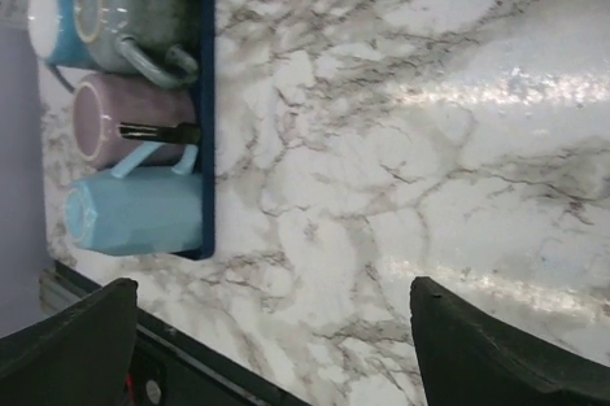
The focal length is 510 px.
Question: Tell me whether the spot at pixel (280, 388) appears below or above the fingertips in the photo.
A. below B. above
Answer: A.

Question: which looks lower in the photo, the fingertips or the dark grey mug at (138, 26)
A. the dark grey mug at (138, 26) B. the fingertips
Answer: B.

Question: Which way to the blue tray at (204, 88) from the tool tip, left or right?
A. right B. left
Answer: B.

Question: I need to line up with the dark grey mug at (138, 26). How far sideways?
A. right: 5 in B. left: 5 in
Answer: B.

